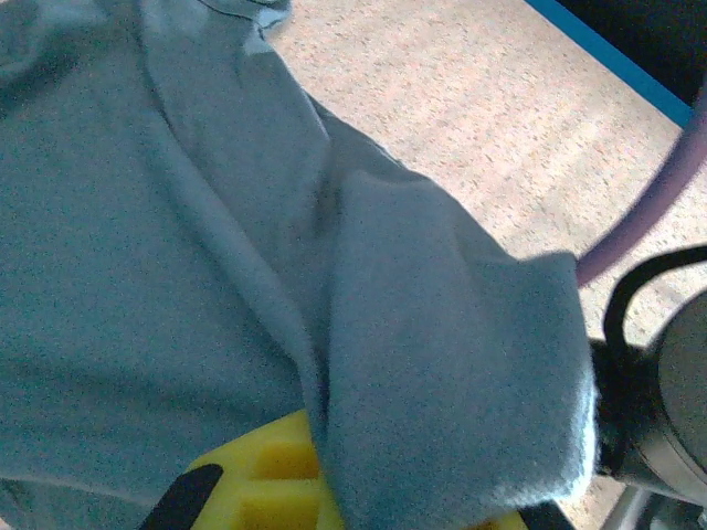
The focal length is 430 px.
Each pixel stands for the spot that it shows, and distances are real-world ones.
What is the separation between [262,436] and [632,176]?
18.36 inches

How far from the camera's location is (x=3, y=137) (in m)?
0.346

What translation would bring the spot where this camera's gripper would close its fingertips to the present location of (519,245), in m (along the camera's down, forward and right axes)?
(-0.051, 0.278, 0.143)

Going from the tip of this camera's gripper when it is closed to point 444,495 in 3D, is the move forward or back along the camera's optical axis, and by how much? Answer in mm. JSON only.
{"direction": "back", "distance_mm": 35}

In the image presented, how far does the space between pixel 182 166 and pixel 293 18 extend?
19.9cm

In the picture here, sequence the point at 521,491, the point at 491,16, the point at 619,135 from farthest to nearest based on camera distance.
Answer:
1. the point at 491,16
2. the point at 619,135
3. the point at 521,491

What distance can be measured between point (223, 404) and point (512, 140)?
0.344m

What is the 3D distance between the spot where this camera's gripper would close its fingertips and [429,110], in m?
0.369

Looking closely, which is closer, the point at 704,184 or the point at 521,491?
the point at 521,491

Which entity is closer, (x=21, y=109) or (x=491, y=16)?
(x=21, y=109)

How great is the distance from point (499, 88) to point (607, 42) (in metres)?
0.171

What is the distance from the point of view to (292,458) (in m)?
0.071

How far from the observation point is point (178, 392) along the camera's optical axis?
302 mm

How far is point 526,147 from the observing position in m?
0.410

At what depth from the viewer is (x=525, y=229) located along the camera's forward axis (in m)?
0.379

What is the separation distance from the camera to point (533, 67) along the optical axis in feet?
1.469

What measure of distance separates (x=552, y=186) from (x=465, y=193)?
0.089m

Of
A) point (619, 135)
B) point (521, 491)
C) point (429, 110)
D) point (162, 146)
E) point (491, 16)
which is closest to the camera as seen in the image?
point (521, 491)

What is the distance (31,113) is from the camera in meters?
0.357

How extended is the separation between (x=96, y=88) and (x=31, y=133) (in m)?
0.064

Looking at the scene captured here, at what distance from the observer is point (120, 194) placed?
1.102 ft

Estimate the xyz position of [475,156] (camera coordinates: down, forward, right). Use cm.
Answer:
(-10.0, 39.7, 11.3)

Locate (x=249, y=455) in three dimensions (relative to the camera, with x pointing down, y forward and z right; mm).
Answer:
(30, 67, -16)

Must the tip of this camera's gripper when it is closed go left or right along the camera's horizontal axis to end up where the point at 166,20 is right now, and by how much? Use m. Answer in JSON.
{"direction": "left", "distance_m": 0.170}

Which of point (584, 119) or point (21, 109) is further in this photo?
point (584, 119)

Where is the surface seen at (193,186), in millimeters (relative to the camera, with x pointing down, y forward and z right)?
(-61, 333, -124)

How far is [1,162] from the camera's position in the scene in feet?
1.119
